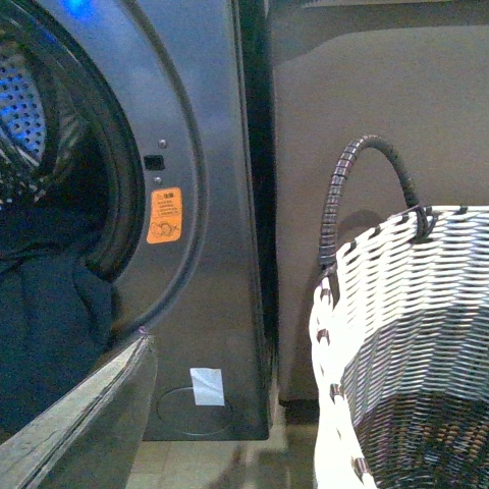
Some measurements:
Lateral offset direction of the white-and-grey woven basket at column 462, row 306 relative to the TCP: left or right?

right

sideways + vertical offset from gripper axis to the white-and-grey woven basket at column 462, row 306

18.6 cm right, 19.9 cm down

